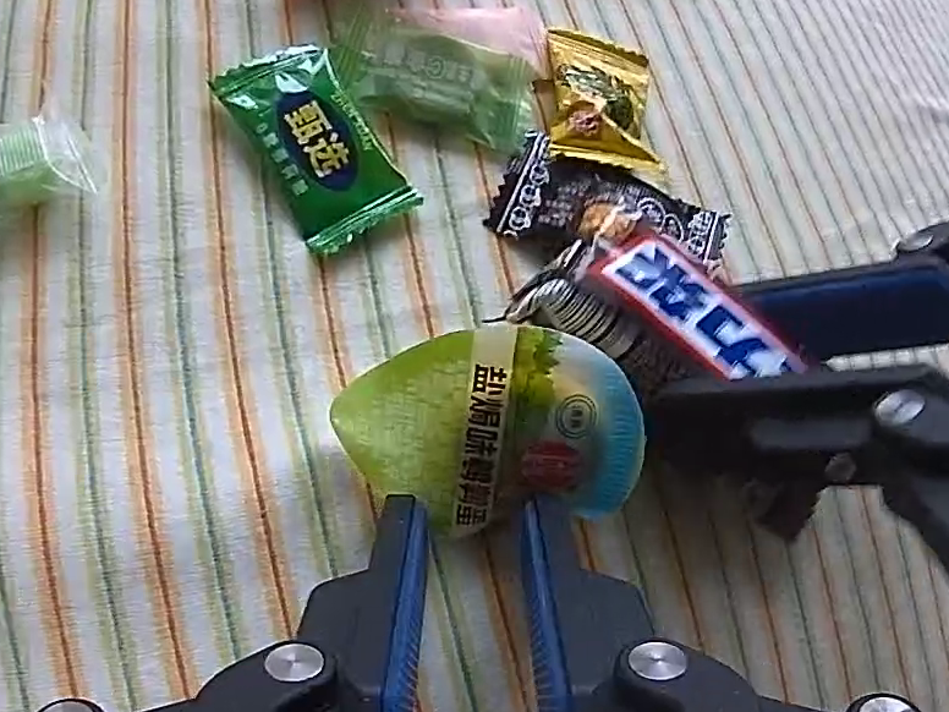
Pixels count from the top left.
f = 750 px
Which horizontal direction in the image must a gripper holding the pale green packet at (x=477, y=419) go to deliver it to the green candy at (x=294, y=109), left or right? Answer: left
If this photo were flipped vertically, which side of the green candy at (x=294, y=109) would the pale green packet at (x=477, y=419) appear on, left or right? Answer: right
